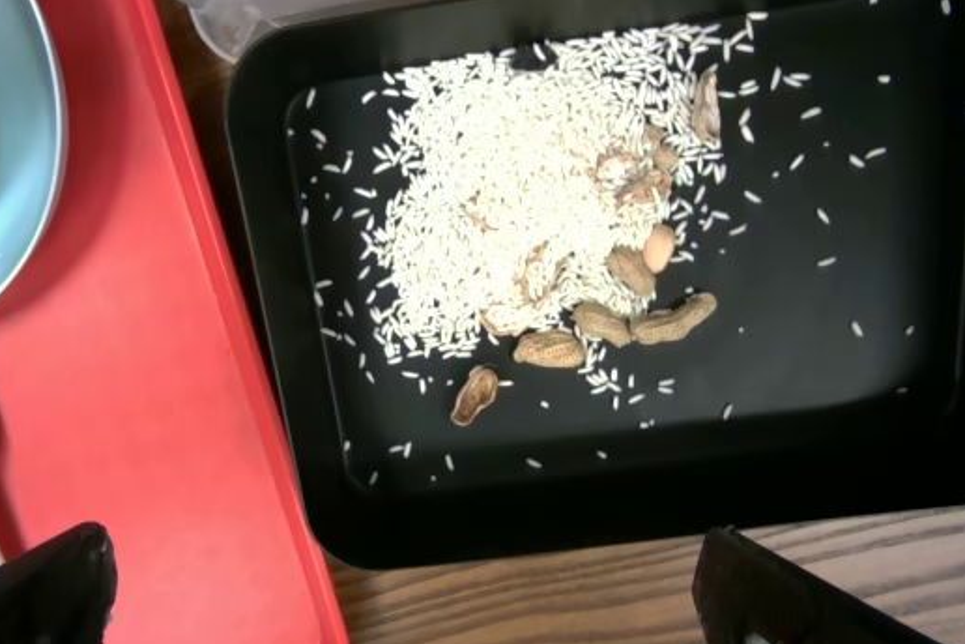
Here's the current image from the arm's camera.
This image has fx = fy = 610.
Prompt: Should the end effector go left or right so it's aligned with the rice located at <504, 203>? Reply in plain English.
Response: From what I can see, right.

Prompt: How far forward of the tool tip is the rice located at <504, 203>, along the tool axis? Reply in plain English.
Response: 14.9 centimeters from the fingertips.

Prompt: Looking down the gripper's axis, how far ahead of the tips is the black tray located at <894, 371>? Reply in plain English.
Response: I'd say 13.8 centimeters.

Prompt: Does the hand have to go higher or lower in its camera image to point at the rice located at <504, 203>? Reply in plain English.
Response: Looks like up.

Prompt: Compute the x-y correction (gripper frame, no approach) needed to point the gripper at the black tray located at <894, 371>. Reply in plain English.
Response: Move the gripper 19.2 centimeters right and 4.1 centimeters down.

